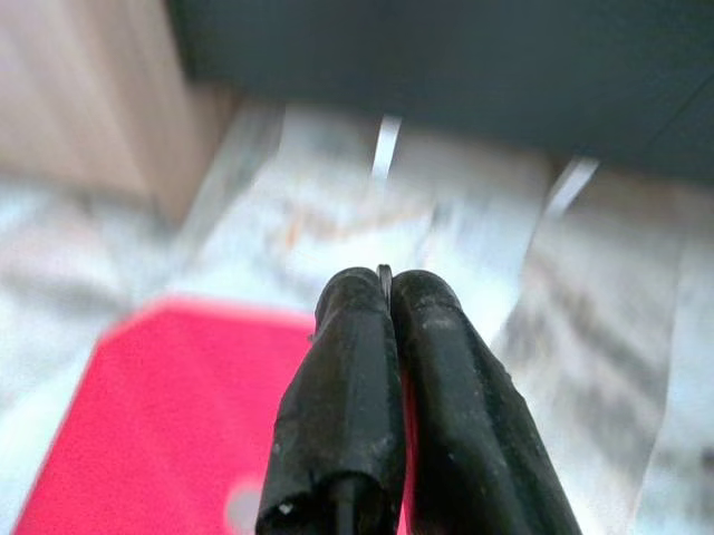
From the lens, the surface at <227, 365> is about 313 mm away.
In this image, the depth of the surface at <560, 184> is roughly 963 mm.
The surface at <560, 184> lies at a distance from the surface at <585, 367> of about 386 mm.
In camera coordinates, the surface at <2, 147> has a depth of 752 mm.
